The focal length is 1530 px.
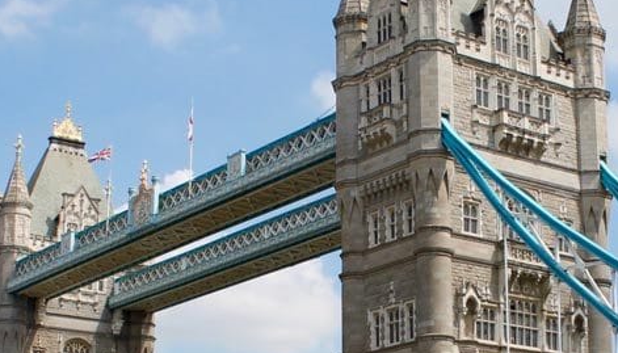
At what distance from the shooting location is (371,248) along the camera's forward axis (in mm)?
57972

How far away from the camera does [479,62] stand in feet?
191

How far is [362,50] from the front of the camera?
60049mm

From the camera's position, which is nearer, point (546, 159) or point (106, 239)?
point (546, 159)

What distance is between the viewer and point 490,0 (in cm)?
5935

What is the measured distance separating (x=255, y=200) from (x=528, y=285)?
52.4ft

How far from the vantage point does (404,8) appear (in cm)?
5857

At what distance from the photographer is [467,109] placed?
5723cm

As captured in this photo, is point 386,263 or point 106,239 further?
point 106,239

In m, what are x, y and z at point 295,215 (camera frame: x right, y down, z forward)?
(-0.60, 1.79, 69.87)

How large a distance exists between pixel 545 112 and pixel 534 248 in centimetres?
835

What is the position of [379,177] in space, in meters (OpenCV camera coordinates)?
(2.66, 0.05, 57.76)

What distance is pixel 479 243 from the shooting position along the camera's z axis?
185 feet

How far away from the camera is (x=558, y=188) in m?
59.3

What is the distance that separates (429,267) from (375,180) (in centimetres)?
496

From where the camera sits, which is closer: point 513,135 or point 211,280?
point 513,135

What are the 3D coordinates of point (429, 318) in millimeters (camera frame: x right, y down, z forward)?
(4278, 5017, 54198)

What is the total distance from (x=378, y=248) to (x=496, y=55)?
8690mm

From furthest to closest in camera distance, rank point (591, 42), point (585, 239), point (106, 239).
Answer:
point (106, 239) → point (591, 42) → point (585, 239)

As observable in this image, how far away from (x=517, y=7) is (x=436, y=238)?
11.1 metres

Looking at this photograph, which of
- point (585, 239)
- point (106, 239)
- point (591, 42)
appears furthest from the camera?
point (106, 239)

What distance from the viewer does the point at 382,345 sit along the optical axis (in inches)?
2226

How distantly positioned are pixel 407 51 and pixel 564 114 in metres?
7.70
